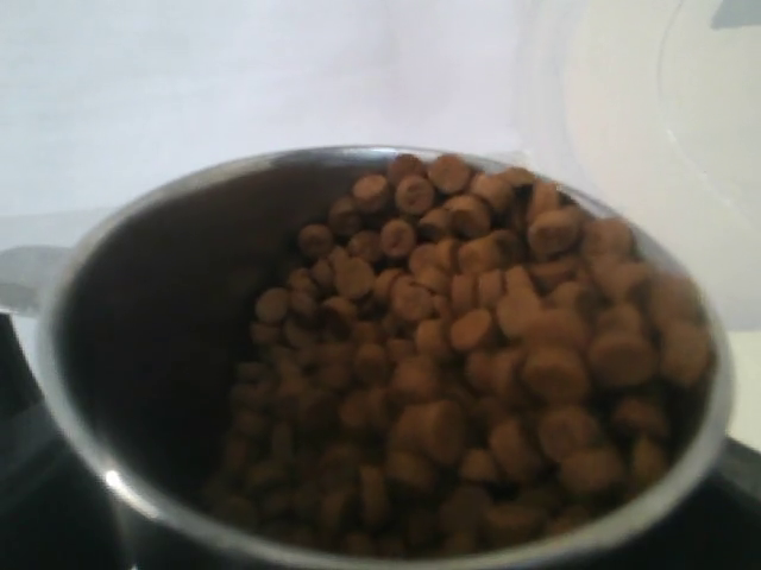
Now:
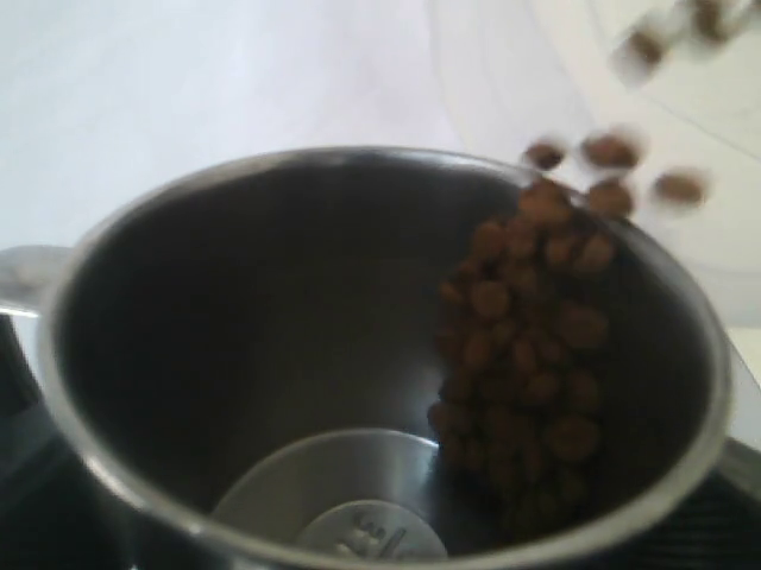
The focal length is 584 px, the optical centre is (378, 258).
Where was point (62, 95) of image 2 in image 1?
out of view
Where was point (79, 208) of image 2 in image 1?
[58, 37]
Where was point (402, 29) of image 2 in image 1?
[437, 25]
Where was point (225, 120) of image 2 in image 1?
[241, 25]
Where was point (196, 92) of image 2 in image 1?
out of view
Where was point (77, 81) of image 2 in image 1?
out of view
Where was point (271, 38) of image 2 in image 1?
out of view
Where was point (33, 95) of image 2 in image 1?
out of view
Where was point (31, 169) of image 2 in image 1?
out of view
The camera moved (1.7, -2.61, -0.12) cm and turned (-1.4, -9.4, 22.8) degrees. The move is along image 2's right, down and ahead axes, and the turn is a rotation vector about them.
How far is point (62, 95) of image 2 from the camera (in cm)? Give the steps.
Same point in image 1: out of view, so can't triangulate
Depth ≈ 27.8 cm
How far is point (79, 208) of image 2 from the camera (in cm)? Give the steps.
Same point in image 1: (58, 37)
Lens distortion: small
Without the rotation = (58, 37) rotated by (1.4, 9.4, -22.8) degrees = (113, 153)
Disparity in y = 153 - 208 = -55 px
Pixels from centre = 153 - 258 = -105 px
Depth = (focal length · move down - pixels from centre · move ahead) / disparity = (584 · (-2.61) - (-105) · (-0.12)) / (-55) = (-1524.24 - 12.6) / (-55) = -1536.84 / (-55) = 27.9 cm
